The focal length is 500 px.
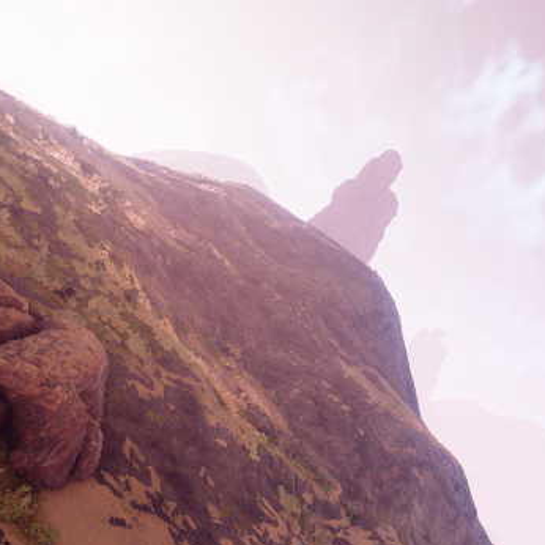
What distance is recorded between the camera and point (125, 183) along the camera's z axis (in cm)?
3480

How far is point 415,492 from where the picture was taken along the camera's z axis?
28.8m

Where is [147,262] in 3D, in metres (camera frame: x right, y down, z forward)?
(-6.49, -0.49, 27.32)

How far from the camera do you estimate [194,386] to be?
64.1 feet

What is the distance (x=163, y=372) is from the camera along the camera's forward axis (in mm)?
18575

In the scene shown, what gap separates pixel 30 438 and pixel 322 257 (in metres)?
41.4

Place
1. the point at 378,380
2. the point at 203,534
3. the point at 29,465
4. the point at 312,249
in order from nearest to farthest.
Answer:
the point at 29,465, the point at 203,534, the point at 378,380, the point at 312,249

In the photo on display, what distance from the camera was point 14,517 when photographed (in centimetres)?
1050

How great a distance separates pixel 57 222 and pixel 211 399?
9.28 meters

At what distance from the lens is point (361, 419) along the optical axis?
30.6m

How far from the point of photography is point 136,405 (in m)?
16.3

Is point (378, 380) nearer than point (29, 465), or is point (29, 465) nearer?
point (29, 465)

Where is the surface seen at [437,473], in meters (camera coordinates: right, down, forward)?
(11.04, 13.43, 32.57)

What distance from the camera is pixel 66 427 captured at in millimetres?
12132

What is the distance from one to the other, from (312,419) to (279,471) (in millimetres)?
7204

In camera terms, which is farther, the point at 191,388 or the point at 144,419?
the point at 191,388

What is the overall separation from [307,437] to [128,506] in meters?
14.0

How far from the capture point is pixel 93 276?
66.4 feet

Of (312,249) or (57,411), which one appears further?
(312,249)

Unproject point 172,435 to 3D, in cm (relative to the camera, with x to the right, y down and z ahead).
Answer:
(-318, 533, 1668)

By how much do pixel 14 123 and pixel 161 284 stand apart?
11251mm

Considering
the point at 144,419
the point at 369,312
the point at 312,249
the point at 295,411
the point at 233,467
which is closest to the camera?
the point at 144,419

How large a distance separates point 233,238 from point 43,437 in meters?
29.6
